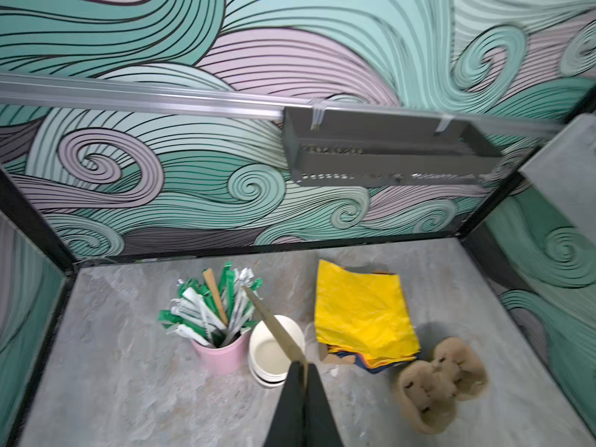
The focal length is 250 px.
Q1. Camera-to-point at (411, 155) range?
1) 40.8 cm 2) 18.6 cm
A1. 1)

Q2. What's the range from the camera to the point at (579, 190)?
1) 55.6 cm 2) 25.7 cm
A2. 1)

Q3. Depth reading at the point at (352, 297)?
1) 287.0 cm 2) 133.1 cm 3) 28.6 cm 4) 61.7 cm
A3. 4)

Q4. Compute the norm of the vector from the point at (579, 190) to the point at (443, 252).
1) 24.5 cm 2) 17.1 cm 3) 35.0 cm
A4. 3)

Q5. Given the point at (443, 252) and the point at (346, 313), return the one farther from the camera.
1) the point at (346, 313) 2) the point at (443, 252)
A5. 2)

